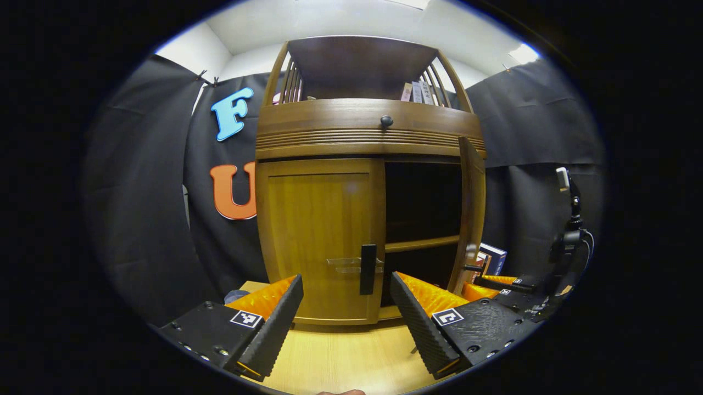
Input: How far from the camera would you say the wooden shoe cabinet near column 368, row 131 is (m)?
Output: Roughly 0.326 meters from the viewpoint.
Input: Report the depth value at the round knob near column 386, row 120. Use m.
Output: Looks like 0.313 meters.
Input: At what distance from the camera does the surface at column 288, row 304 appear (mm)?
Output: The surface at column 288, row 304 sits about 97 millimeters away.
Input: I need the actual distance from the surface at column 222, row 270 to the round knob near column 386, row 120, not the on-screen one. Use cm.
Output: My estimate is 105.6 centimeters.
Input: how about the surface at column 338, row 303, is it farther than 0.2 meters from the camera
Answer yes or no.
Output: Yes.
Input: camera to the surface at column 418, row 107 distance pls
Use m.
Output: Close to 0.329 meters.
